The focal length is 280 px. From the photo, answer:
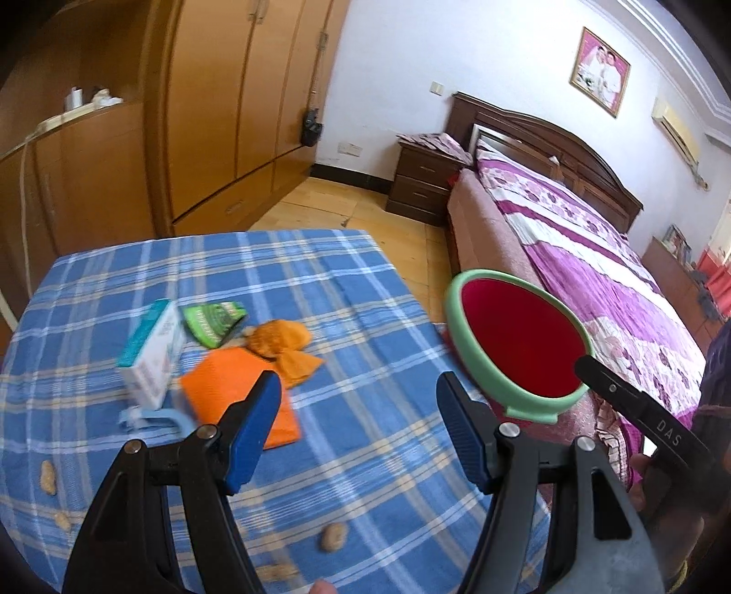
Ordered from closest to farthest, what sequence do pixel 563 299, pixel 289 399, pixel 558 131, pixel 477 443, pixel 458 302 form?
pixel 477 443 → pixel 289 399 → pixel 458 302 → pixel 563 299 → pixel 558 131

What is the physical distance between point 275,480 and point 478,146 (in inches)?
81.85

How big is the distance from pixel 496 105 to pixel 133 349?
231.3 cm

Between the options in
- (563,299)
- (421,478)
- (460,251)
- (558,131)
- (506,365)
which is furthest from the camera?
(558,131)

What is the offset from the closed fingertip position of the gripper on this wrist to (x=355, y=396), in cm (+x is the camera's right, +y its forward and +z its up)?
(-0.6, 11.4, -5.0)

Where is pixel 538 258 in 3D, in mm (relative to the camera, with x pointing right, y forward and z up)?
(583, 790, 145)

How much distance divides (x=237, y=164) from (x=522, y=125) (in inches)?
76.19

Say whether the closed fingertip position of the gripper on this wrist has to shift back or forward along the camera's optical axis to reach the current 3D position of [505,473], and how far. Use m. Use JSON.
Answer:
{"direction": "back", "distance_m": 0.075}

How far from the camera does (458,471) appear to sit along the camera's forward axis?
0.670ft

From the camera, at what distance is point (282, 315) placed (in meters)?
0.295

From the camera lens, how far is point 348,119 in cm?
179.3

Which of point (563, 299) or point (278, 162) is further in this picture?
point (278, 162)

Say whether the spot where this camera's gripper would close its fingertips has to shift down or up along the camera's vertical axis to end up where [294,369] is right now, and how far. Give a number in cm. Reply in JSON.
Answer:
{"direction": "down", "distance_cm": 2.3}

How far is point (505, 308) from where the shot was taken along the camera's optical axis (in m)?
0.441

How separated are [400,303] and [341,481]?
22.7 cm

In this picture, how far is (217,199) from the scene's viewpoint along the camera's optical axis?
3.107 ft

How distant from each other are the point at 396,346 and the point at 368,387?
6.4 cm

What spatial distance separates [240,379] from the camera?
0.194m

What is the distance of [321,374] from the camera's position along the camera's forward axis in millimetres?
253

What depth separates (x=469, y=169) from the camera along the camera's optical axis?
1.649 metres

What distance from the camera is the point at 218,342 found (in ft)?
0.803

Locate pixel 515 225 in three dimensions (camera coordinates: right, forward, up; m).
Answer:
(0.628, 0.996, 0.316)

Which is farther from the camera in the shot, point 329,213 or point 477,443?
point 329,213

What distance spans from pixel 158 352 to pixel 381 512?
214mm

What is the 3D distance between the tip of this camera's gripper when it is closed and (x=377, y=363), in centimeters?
14.9

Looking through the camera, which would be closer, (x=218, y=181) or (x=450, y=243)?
(x=218, y=181)

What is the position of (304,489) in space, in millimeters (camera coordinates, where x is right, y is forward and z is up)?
(-42, 173, -139)
